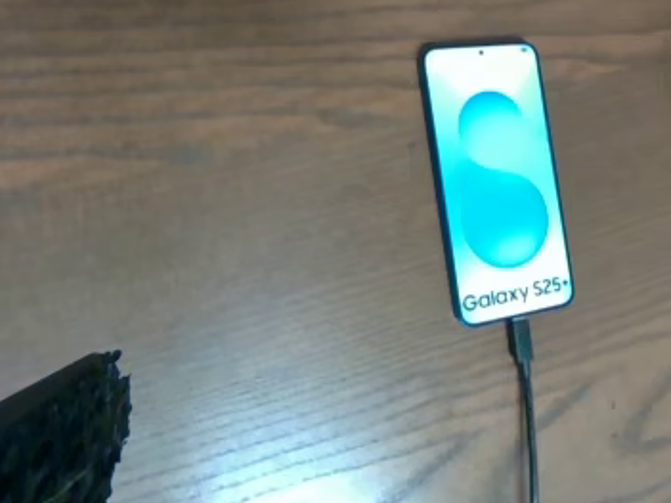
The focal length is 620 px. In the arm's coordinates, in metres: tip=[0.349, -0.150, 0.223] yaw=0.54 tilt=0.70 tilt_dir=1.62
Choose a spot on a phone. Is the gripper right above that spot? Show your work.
Phone: pixel (480, 75)
Going straight down, the gripper lands at: (239, 303)
Error right in the picture ≈ 0.128 m
Error up in the picture ≈ 0.127 m
Picture right, in the arm's axes = (cos(yaw), sin(yaw)) = (cos(0.54), sin(0.54)) = (0.858, 0.514)
Picture up, in the arm's axes = (-sin(yaw), cos(yaw)) = (-0.514, 0.858)
Move = error right * picture right + error up * picture up = 0.128 * (0.858, 0.514) + 0.127 * (-0.514, 0.858) = (0.045, 0.175) m
New position = tip + move = (0.349, -0.150) + (0.045, 0.175) = (0.394, 0.025) m
Length of the move = sqrt(0.045^2 + 0.175^2) = 0.181 m
Lined up (within 0.02 m)? 0.181 >= 0.02, so no
